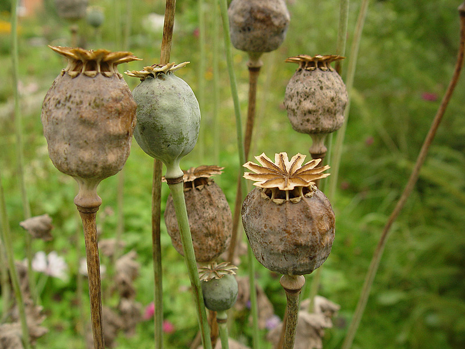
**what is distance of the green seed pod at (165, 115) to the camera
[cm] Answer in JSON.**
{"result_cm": 25.3}

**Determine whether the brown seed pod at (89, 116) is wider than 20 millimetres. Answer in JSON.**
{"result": true}

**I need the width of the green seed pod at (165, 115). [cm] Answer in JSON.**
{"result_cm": 2.6}

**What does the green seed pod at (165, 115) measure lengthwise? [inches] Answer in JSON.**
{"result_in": 1.8}

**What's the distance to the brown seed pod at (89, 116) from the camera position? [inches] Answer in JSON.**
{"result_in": 9.2}

